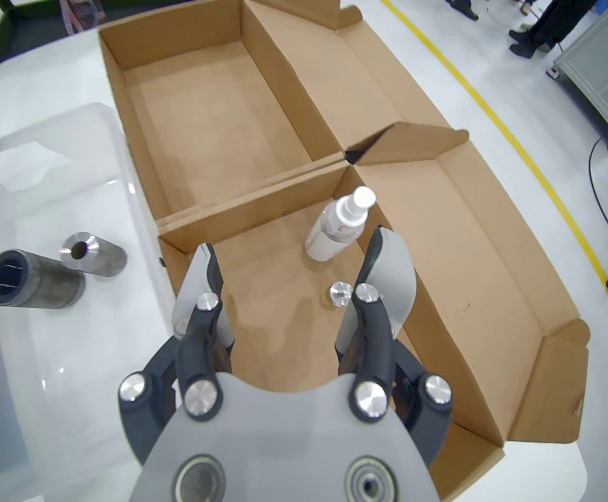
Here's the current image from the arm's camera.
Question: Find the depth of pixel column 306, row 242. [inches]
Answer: Close to 10.8 inches.

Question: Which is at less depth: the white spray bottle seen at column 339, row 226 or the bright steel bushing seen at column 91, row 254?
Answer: Going with the white spray bottle.

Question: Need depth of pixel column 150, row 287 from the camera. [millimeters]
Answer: Roughly 259 millimeters.

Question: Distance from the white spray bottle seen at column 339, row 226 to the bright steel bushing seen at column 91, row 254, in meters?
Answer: About 0.237 meters, straight-line.

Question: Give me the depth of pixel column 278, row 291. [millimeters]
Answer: Looks like 269 millimeters.

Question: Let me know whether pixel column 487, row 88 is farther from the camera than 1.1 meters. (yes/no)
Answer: Yes.

